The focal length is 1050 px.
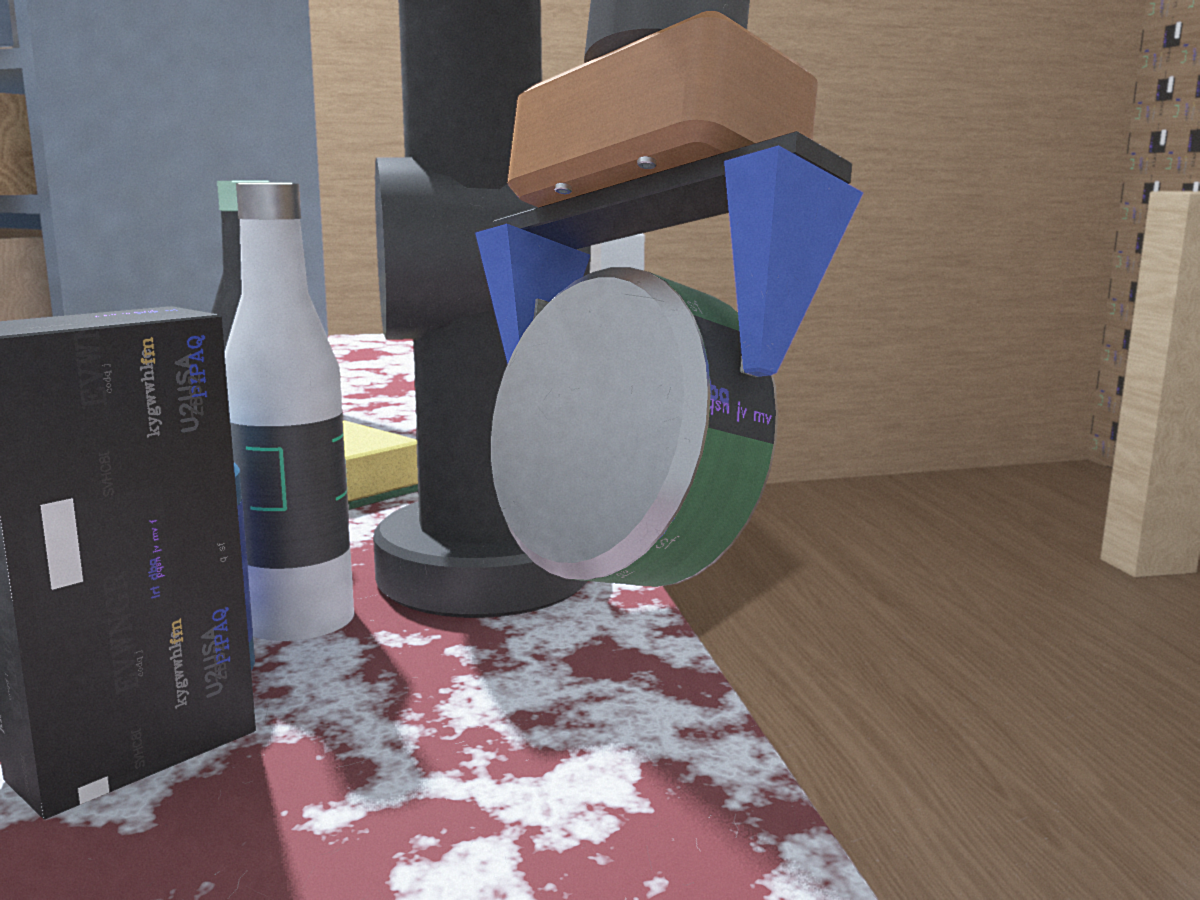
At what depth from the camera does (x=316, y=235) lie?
102.5cm

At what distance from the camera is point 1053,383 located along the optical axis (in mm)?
4153

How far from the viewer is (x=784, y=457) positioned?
391.0 cm

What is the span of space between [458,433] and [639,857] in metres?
0.27

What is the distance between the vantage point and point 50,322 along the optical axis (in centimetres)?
38.7

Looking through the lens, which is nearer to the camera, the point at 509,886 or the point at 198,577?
the point at 509,886

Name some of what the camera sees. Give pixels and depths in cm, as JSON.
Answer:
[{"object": "can", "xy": [631, 432], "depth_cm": 26.4}, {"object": "bottle", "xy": [287, 429], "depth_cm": 52.1}]

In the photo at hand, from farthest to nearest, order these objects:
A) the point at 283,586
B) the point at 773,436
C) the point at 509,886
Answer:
the point at 283,586, the point at 509,886, the point at 773,436

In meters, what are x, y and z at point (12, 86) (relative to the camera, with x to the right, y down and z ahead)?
(-0.517, -0.320, 0.926)

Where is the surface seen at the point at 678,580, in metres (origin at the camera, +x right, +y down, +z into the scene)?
(0.021, 0.035, 0.284)

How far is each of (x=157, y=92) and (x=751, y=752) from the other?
713mm

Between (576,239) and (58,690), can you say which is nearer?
(576,239)

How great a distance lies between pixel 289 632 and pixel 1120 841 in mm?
1749

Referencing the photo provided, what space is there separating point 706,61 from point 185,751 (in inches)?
13.53

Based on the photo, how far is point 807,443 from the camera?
12.865 feet

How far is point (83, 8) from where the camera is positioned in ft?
2.56

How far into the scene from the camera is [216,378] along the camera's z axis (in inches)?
16.37

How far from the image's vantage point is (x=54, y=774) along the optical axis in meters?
0.39
